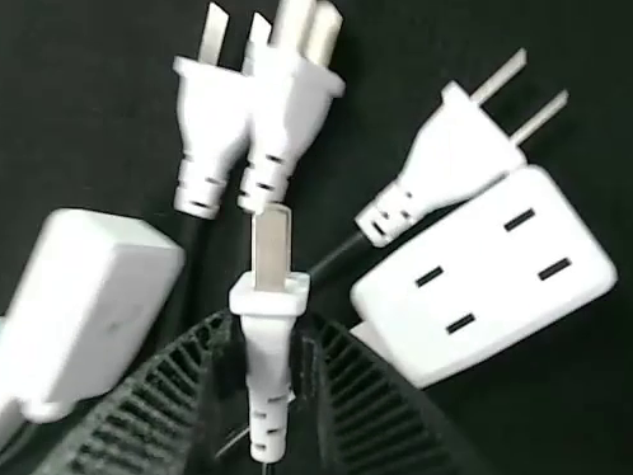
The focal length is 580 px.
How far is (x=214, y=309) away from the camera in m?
0.151

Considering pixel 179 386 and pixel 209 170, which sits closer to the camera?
pixel 179 386

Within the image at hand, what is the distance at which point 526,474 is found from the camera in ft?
0.414

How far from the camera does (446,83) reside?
0.447ft

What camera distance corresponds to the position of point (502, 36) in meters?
0.133

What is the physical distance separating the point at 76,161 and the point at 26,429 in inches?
3.10

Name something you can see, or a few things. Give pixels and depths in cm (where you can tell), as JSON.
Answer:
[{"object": "white outlet block", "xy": [497, 274]}, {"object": "plain white block", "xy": [92, 291]}, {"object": "white two-prong plug", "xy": [262, 291], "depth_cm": 12.3}]

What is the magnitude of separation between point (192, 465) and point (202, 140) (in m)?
0.080

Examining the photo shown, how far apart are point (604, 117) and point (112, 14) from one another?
12.9 centimetres

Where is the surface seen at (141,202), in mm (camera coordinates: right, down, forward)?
(-48, -10, 157)

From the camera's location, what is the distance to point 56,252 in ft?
0.438

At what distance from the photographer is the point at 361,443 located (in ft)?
0.304

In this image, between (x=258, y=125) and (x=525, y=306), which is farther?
(x=258, y=125)

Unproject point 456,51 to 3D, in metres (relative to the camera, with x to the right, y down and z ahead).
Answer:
(0.032, -0.043, 0.136)

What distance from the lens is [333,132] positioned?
0.470 feet

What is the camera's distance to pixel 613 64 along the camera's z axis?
12.7cm

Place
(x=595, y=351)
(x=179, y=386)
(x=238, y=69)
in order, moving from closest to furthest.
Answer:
(x=179, y=386) < (x=595, y=351) < (x=238, y=69)

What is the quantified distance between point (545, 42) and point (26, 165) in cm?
14.3
